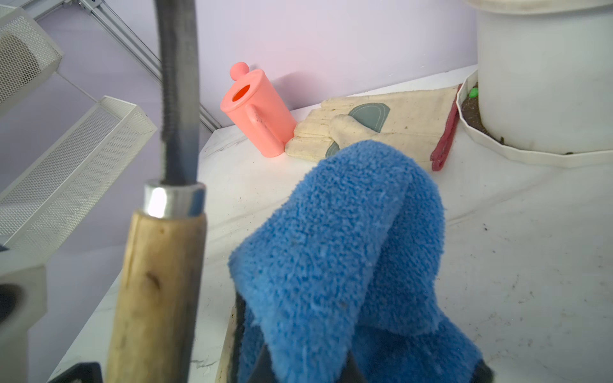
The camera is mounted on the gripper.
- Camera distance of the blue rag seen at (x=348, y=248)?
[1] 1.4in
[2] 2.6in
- 2
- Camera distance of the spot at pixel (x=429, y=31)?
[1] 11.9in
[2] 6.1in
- 1
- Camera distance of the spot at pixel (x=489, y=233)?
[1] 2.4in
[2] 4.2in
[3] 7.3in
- 3
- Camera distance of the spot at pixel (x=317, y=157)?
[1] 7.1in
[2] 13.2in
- 2
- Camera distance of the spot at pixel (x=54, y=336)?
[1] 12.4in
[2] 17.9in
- 2
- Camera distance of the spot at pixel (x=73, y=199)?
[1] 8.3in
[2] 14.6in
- 2
